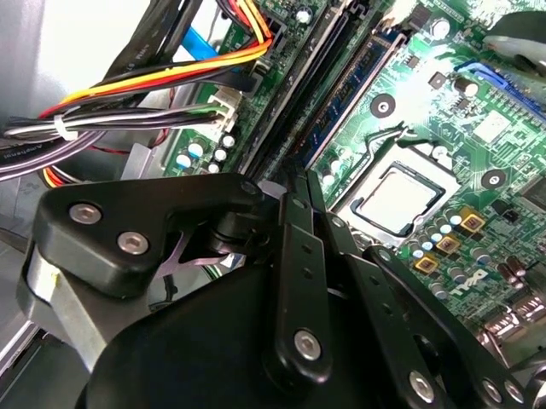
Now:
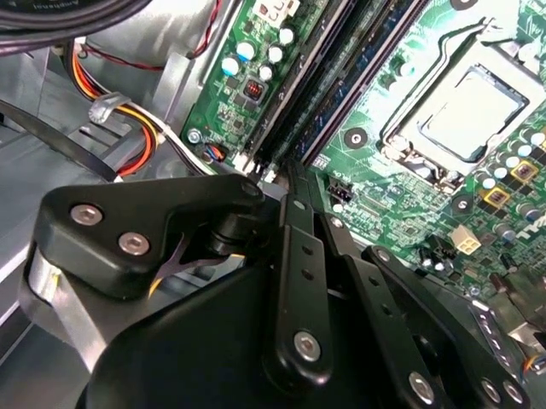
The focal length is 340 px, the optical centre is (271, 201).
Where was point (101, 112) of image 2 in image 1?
hidden
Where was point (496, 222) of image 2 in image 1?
[431, 282]
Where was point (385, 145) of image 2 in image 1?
hidden
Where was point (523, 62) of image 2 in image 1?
[437, 160]
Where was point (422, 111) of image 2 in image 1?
[355, 195]
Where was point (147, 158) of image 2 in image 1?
hidden
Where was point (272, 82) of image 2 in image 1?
[221, 173]
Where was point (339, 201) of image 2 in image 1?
hidden
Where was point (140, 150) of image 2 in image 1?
hidden
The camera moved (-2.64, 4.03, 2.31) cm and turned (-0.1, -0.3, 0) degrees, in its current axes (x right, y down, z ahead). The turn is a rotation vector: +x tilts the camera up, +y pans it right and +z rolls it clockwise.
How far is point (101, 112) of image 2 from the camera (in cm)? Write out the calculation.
Same point in image 1: hidden, so can't triangulate
Depth by eye ≈ 14.3 cm
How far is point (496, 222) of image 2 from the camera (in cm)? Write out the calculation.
Same point in image 1: (431, 282)
Lens distortion: small
Without the rotation = (431, 282) rotated by (0.1, 0.3, 0) degrees = (433, 282)
Parallax in x = 433 − 496 = -63 px
Pixels from centre = 433 − 271 = 162 px
Depth = (focal length × move right − pixels from centre × move ahead) ÷ parallax = (340 × (-2.64) − 162 × 2.31) ÷ (-63) = (-897.6 − 374.22) ÷ (-63) = -1271.82 ÷ (-63) = 20.2 cm
